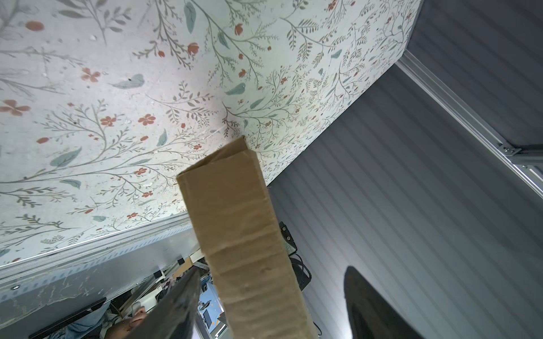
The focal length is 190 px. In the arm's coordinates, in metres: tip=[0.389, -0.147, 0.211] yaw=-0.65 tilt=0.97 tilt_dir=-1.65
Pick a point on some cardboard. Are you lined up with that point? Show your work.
Cardboard: pixel (223, 186)
Going straight down, the gripper lands at: (110, 35)
Error right in the picture ~ 0.007 m
Error up in the picture ~ -0.011 m
Picture right, in the arm's axes = (cos(yaw), sin(yaw)) = (cos(-0.65), sin(-0.65)) = (0.796, -0.605)
Picture up, in the arm's axes = (-sin(yaw), cos(yaw)) = (0.605, 0.796)
Move = error right * picture right + error up * picture up = 0.007 * (0.796, -0.605) + (-0.011) * (0.605, 0.796) = (-0.001, -0.013) m
Target = tip + move = (0.389, -0.147) + (-0.001, -0.013) = (0.388, -0.160) m
Length of the move = sqrt((-0.001)**2 + (-0.013)**2) = 0.013 m
Lined up (within 0.02 m)? 0.013 < 0.02, so yes
